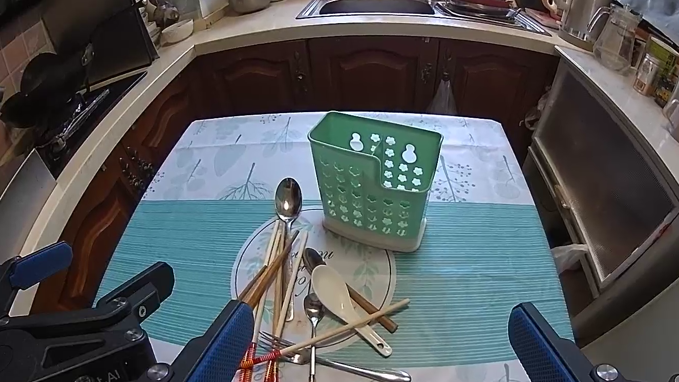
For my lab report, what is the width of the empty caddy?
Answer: 13.1 centimeters.
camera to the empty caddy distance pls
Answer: 32.4 centimeters.
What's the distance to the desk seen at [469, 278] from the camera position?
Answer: 38.0 centimeters.
